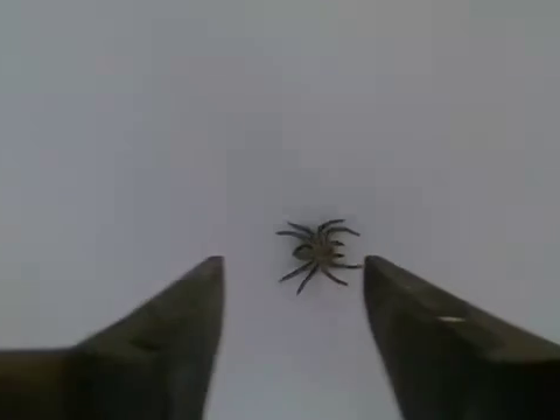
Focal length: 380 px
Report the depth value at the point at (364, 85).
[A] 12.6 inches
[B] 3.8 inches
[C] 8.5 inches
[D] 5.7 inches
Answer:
[D] 5.7 inches
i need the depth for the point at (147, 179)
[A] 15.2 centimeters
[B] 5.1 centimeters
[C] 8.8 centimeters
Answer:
[A] 15.2 centimeters
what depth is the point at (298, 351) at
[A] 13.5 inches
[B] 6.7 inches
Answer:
[B] 6.7 inches
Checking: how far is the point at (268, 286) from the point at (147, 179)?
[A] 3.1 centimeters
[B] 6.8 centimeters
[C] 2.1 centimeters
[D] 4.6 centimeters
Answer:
[B] 6.8 centimeters
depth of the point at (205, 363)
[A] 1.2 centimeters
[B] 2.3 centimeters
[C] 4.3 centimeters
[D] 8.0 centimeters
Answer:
[D] 8.0 centimeters
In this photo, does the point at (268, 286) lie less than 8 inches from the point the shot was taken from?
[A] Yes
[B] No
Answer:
[A] Yes
